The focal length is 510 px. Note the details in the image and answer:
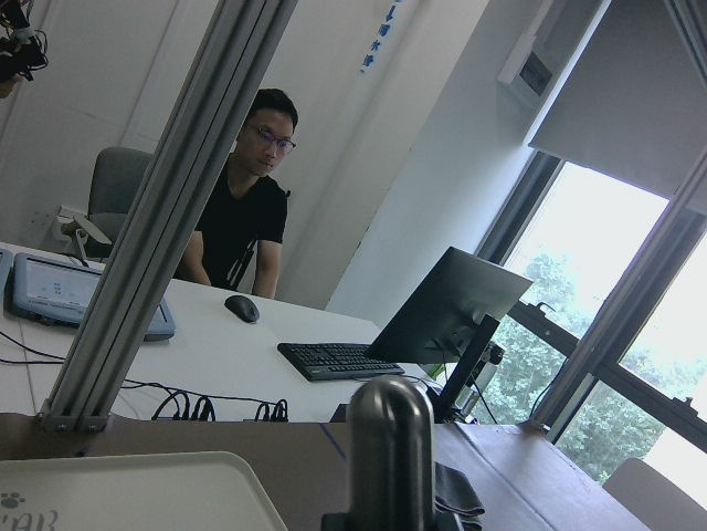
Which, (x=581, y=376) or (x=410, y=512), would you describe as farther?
(x=581, y=376)

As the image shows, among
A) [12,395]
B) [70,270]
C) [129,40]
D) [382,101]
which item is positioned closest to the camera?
[12,395]

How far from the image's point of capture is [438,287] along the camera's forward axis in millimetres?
1142

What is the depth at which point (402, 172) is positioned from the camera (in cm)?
248.0

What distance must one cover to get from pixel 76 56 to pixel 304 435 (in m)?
1.97

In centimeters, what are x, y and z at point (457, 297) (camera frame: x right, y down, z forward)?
(24.7, 6.7, 122.2)

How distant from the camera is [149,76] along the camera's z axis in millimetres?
2253

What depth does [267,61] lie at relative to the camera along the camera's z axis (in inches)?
20.57

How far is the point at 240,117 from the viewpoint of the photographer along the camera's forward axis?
531 mm

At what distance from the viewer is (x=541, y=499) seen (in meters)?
1.04

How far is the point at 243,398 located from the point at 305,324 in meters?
0.55

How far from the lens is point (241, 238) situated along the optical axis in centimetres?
178.3

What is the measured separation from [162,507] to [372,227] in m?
2.05

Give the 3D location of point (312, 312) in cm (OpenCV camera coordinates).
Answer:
(-13.7, 14.3, 167.6)

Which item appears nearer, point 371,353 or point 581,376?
point 371,353

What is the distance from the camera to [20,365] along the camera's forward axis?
2.572 feet

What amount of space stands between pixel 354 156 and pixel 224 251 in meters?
1.13

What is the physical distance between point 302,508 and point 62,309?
22.95 inches

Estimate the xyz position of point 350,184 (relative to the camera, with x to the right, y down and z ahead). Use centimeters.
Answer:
(-1.7, -43.3, 264.1)

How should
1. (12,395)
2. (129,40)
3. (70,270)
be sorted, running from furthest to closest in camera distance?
1. (129,40)
2. (70,270)
3. (12,395)

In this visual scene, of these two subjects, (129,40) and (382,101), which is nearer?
(129,40)

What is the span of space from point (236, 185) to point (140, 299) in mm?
1238

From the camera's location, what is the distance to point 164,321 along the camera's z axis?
1.08m
